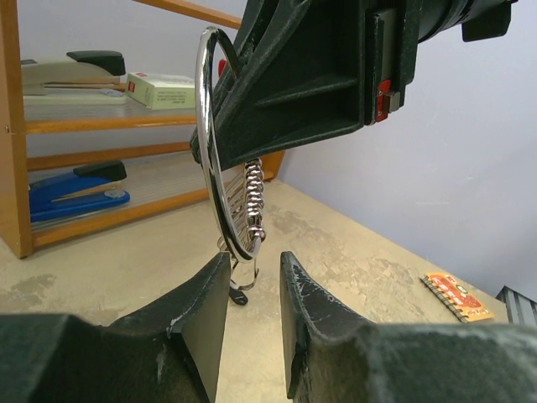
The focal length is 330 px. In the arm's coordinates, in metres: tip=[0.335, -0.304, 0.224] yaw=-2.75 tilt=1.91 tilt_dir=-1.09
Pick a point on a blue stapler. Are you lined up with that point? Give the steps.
Blue stapler: pixel (45, 192)
Spot straight below the gripper: (254, 259)
Error right in the image ≈ -0.240 m
Error up in the image ≈ 0.251 m
Image right, in the arm's axes = (cos(yaw), sin(yaw)) = (cos(-2.75), sin(-2.75)) = (-0.924, -0.382)
Image up, in the arm's axes = (-sin(yaw), cos(yaw)) = (0.382, -0.924)
Move = error right · image right + error up · image up = -0.240 · (-0.924, -0.382) + 0.251 · (0.382, -0.924) = (0.318, -0.140) m
New position = tip + move = (0.335, -0.304) + (0.318, -0.140) = (0.653, -0.444) m
Distance to move = √(0.318² + (-0.140)²) = 0.347 m
Lined up (within 0.02 m)? 0.347 ≥ 0.02, so no
